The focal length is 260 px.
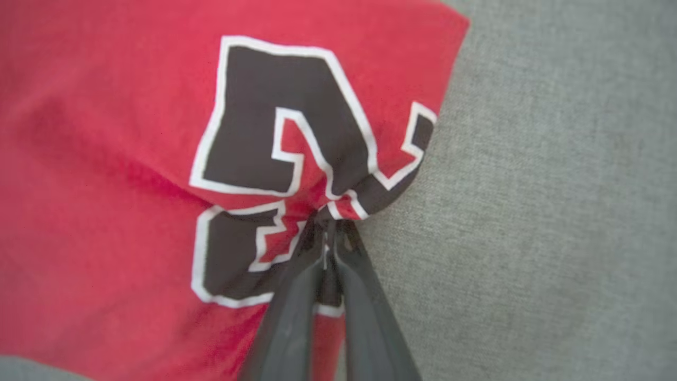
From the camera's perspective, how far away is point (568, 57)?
0.099m

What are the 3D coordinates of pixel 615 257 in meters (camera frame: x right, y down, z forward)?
(0.108, 0.018, 0.096)

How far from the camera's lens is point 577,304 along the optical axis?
9.8cm

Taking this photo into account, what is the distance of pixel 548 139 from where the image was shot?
0.098 m

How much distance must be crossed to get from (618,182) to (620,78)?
0.140 feet

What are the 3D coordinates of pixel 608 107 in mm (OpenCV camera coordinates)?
(107, -41, 97)

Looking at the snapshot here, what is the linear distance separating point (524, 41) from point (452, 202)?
0.232 feet

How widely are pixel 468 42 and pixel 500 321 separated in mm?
110

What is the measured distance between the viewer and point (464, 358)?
0.101 m

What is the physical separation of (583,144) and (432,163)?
0.059 meters

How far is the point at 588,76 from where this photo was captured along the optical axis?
0.098 meters

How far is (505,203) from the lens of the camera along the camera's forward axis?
0.099 metres

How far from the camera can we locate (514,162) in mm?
99

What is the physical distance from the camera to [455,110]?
100mm

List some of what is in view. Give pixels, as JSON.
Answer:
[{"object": "black number", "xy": [275, 121]}]
